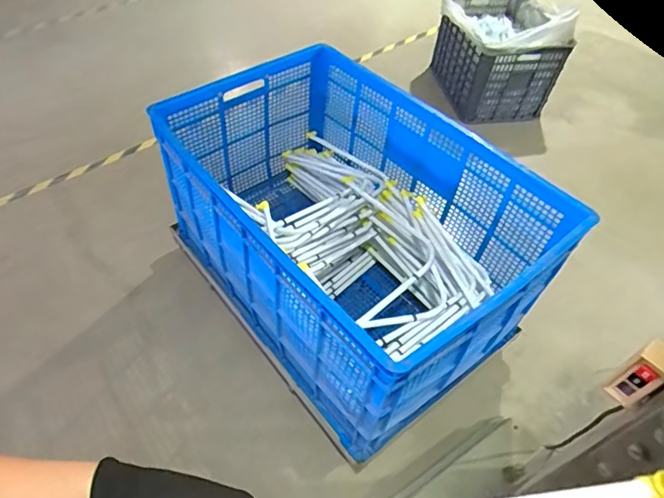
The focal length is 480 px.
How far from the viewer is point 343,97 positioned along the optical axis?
1652 mm

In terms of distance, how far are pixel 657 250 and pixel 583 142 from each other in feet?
2.096

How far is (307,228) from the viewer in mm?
1453

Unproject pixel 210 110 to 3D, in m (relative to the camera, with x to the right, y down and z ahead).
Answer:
(-0.376, -0.429, 1.443)

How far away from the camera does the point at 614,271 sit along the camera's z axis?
1.968 m

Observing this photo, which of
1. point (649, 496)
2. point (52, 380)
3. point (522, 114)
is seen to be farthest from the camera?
point (522, 114)

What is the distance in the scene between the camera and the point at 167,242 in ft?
5.963

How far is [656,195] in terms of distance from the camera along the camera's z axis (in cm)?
203.0

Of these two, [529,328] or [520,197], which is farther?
[529,328]

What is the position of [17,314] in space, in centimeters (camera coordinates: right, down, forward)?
(-129.7, 27.0, 186.4)

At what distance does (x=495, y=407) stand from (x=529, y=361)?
258 millimetres

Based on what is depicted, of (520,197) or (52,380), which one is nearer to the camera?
(520,197)

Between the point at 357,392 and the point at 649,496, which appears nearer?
the point at 649,496

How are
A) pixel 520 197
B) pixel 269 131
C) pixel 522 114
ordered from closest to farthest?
pixel 520 197 → pixel 269 131 → pixel 522 114

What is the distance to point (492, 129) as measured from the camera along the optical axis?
228.0cm

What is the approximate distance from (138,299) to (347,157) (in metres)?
0.914

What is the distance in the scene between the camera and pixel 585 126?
2.373 metres

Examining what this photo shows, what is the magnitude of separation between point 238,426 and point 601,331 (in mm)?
1305

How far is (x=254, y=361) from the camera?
154.2 centimetres

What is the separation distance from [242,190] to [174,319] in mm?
588

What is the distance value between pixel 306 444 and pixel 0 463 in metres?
1.120

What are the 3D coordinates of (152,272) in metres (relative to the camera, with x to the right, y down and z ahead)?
(-0.694, 0.091, 1.784)

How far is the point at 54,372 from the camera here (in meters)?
1.479
